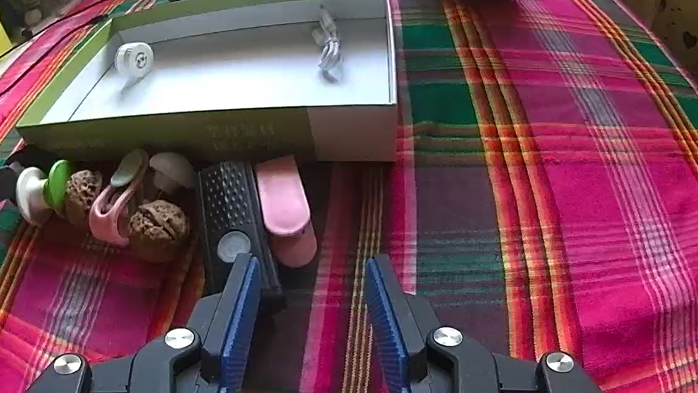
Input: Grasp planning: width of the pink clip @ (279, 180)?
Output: 1.8 centimeters
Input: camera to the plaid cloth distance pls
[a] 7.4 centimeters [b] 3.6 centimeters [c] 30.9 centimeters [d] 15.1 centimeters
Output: d
